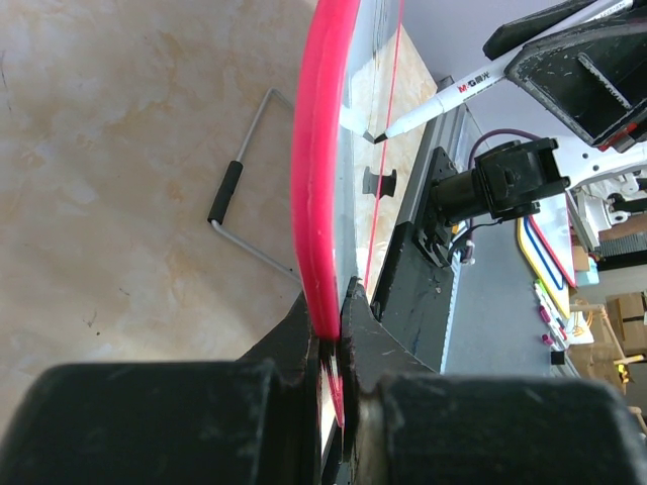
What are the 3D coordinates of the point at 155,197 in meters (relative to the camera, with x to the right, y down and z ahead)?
(-0.109, -0.029, 0.247)

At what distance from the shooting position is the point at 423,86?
627 millimetres

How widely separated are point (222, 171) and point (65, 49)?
0.378 ft

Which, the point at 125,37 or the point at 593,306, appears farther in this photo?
the point at 593,306

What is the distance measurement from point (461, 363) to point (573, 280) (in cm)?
63.5

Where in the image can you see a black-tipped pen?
[445, 99]

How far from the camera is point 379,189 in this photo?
17.34 inches

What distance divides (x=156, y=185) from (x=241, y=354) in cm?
12.4

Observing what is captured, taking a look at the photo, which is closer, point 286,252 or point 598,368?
point 286,252

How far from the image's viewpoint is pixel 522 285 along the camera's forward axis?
0.757m

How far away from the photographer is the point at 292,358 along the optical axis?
0.261 ft

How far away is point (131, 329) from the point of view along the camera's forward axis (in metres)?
0.219

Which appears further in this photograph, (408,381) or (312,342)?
(312,342)

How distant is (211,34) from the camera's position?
0.312 m

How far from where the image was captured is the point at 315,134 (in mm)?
70

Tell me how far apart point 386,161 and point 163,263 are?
12.33 inches

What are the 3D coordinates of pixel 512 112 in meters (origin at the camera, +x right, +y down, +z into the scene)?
(0.358, -0.255, 0.766)

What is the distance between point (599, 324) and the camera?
2.886 meters

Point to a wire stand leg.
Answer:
[225,192]
